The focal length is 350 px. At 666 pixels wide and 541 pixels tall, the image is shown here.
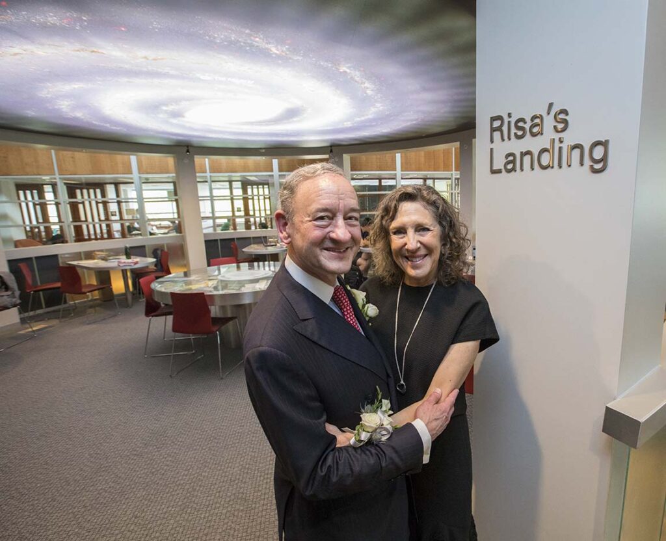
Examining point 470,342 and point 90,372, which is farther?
point 90,372

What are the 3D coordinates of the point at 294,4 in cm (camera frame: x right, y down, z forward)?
(-29, -200, 265)

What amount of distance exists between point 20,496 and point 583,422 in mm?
3439

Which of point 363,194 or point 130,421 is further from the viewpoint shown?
point 363,194

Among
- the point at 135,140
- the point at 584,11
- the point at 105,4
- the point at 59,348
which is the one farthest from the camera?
the point at 135,140

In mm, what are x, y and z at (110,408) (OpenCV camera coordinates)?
(-2211, 1372, 3488)

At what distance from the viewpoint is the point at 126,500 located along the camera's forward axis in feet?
7.69

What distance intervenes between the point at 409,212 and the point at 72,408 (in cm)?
398

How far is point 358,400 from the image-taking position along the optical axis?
104cm

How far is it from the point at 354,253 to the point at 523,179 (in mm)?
714

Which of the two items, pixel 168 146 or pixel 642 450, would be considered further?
pixel 168 146

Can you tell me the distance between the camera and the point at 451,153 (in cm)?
1317

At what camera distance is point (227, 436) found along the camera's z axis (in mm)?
2969

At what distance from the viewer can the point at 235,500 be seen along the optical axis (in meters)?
2.29

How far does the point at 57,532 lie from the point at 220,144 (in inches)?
302

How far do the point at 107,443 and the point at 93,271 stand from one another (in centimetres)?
640

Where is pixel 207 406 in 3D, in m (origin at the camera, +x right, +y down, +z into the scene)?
(-1.24, 1.34, 3.46)

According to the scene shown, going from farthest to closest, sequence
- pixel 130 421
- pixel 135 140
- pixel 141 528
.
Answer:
1. pixel 135 140
2. pixel 130 421
3. pixel 141 528

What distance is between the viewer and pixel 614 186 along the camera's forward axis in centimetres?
106

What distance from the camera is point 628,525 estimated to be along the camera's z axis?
4.59ft

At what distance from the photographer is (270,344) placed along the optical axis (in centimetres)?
88

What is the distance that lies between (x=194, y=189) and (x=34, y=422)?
6.33 meters

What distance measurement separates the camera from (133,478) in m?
2.53
